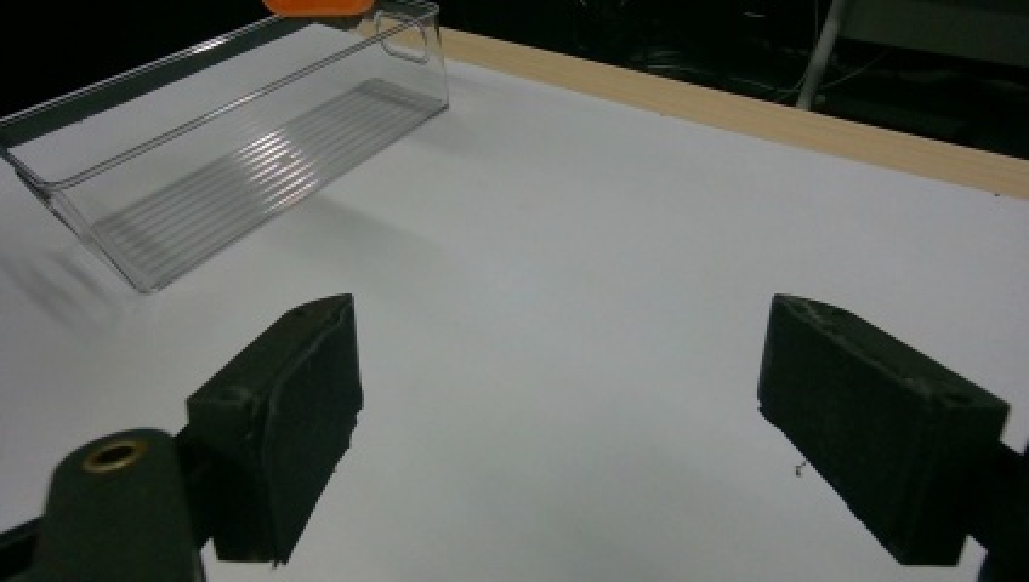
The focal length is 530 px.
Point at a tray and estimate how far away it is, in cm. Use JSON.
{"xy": [183, 149], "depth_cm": 27.3}
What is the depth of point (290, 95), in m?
0.31
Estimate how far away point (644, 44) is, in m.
1.88
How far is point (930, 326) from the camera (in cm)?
23.8
